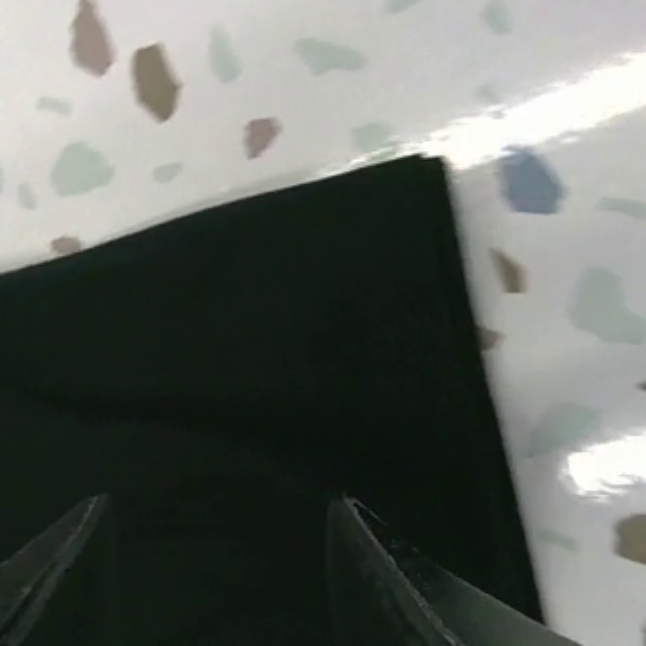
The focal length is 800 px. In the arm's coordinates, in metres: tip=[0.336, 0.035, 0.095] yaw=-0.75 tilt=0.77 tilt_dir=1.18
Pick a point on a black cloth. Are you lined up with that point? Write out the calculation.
Black cloth: at (239, 364)
Where the gripper would land if it went straight down: (312, 442)
Error right in the picture ≈ -0.022 m
Error up in the picture ≈ 0.021 m
Picture right, in the arm's axes = (cos(yaw), sin(yaw)) = (cos(-0.75), sin(-0.75)) = (0.732, -0.682)
Picture up, in the arm's axes = (-sin(yaw), cos(yaw)) = (0.682, 0.732)
Move = error right · picture right + error up · picture up = -0.022 · (0.732, -0.682) + 0.021 · (0.682, 0.732) = (-0.002, 0.030) m
Target = tip + move = (0.336, 0.035) + (-0.002, 0.030) = (0.334, 0.065) m
Distance to move = √((-0.002)² + 0.030²) = 0.030 m
Lined up (within 0.02 m)? 0.030 ≥ 0.02, so no
